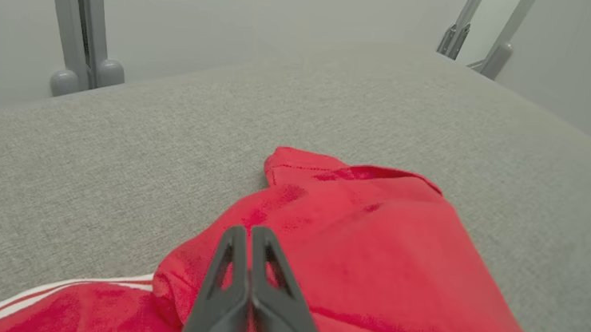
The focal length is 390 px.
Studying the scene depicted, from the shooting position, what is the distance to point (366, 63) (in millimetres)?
487

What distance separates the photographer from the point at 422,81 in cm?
47.4

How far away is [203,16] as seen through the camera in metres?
0.673

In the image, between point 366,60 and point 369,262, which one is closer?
point 369,262

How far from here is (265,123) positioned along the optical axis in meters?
0.324

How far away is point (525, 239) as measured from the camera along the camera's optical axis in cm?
28.3

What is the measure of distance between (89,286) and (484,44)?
125.7 cm

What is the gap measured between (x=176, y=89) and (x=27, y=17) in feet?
0.989

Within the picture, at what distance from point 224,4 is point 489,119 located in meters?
0.469

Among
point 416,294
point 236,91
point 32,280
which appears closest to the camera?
point 416,294

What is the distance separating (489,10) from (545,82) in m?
0.264

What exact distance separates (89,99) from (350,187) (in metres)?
0.247

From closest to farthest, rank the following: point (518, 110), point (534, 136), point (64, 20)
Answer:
point (534, 136) < point (518, 110) < point (64, 20)

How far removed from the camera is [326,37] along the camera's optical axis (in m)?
0.889

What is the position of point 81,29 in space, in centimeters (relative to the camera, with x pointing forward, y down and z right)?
(56.5, -20.0, -31.3)

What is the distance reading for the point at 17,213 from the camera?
198mm

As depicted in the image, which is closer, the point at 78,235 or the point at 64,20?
the point at 78,235

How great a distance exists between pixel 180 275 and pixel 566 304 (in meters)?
0.239

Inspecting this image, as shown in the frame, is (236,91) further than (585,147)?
No

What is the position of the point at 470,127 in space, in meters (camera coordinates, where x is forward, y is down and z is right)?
(0.401, -0.036, 0.168)

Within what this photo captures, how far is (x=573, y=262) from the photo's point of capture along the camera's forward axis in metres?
0.280

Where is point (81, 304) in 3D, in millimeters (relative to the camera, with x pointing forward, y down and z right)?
(144, 55, -86)

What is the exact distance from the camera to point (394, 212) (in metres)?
0.138
